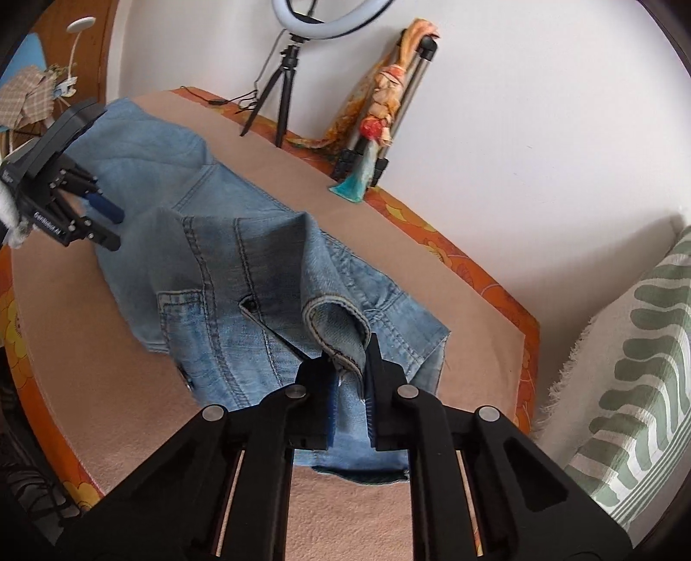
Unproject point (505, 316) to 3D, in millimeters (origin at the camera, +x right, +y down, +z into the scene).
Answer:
(284, 80, 409)

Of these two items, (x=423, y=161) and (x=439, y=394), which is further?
(x=423, y=161)

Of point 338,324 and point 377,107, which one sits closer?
point 338,324

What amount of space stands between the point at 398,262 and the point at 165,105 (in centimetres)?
67.6

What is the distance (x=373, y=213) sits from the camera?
0.431 meters

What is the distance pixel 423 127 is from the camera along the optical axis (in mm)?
391

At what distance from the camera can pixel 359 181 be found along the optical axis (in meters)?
0.398

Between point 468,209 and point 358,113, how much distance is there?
255 millimetres

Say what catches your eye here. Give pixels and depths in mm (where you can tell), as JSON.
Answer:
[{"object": "pants", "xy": [207, 310]}, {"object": "green-striped pillow", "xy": [638, 367]}, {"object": "small figurine", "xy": [375, 142], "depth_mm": 363}, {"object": "black tripod", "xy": [285, 86], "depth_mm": 384}]

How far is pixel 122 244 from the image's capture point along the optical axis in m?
0.208

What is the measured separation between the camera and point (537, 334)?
16.62 inches

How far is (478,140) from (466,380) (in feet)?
1.180

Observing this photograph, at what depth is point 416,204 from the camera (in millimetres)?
475

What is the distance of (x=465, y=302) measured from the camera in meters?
0.383

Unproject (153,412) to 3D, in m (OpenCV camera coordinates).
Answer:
(-0.157, 0.114, 0.149)

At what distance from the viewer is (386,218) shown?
1.452ft

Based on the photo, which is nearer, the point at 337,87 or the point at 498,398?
the point at 498,398

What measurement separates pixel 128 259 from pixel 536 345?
2.091 feet
